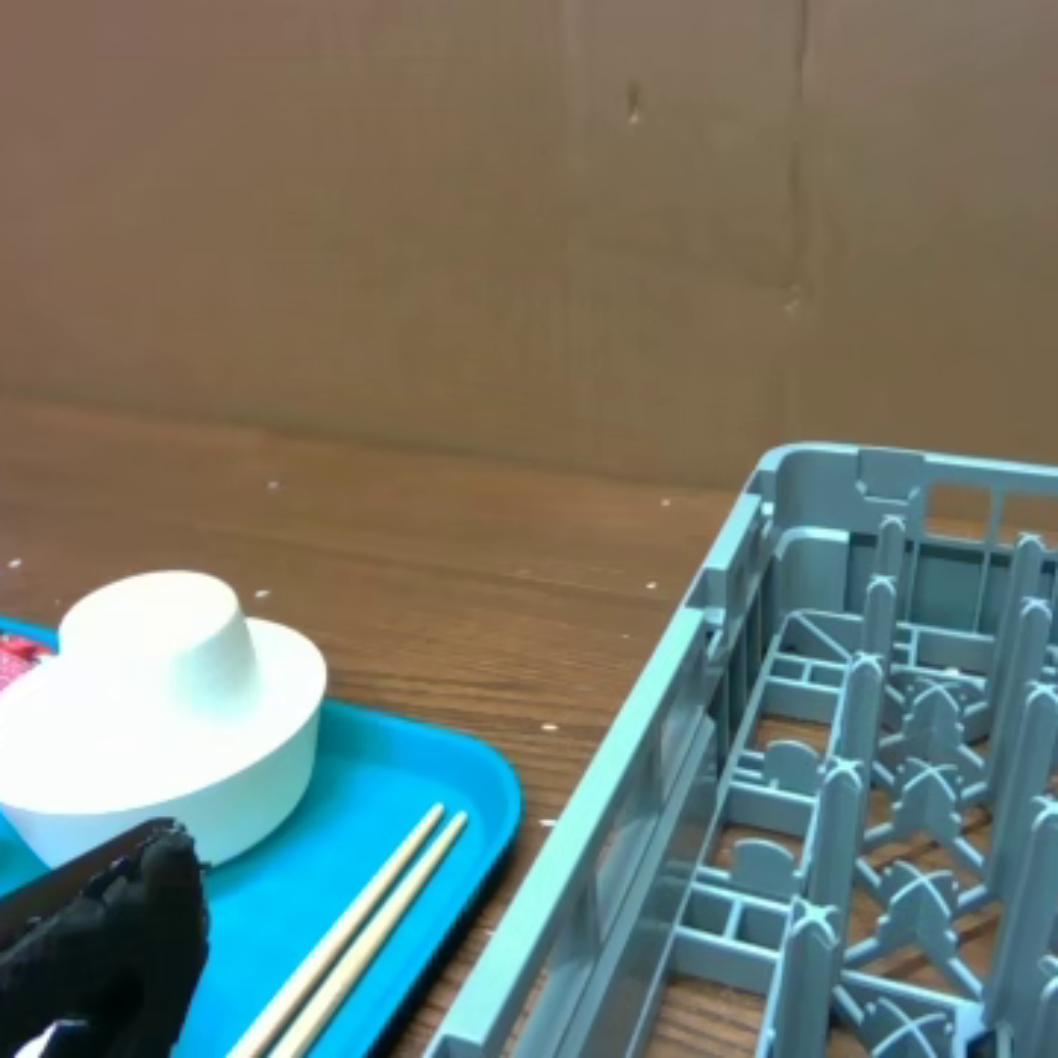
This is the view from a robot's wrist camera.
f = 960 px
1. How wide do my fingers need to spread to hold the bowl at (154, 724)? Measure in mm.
Something like 95 millimetres.
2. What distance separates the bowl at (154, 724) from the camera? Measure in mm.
Roughly 321 millimetres.
